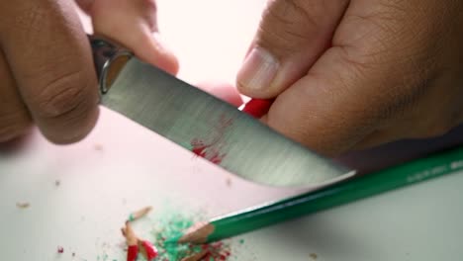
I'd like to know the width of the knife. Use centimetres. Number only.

1.8

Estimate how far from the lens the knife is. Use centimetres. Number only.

25.3

